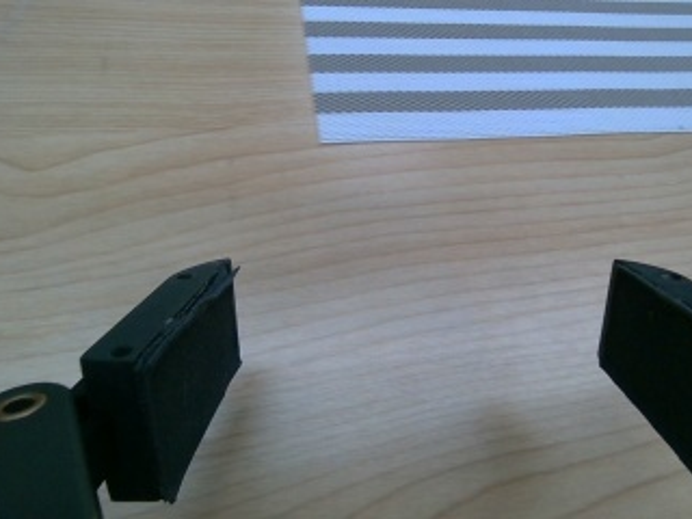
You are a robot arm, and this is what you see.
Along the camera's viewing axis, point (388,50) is 0.186 m out.
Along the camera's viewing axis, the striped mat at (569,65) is 0.192 m out.
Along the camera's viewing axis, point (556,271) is 0.138 m out.
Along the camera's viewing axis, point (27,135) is 0.149 m out.
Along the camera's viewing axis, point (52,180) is 0.141 m out.
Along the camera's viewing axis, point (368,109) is 0.167 m out.
